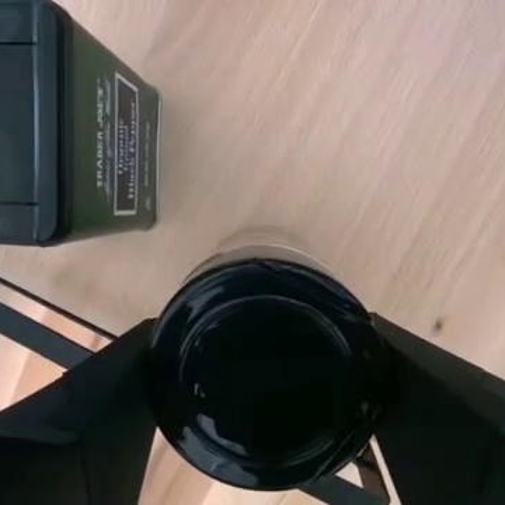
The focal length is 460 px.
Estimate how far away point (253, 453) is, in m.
0.082
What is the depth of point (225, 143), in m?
0.180
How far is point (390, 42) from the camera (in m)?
0.168
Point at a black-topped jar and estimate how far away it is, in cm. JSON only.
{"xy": [268, 352], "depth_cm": 8.0}
